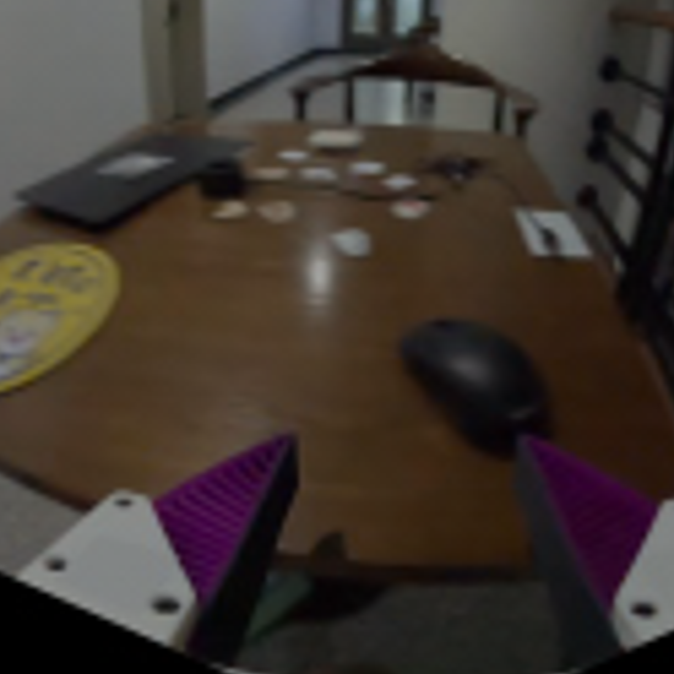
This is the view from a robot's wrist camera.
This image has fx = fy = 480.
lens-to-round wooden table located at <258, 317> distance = 0.374 m.
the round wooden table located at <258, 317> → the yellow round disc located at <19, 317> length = 0.228 m.
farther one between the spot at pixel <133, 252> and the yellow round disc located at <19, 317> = The spot at pixel <133, 252>.
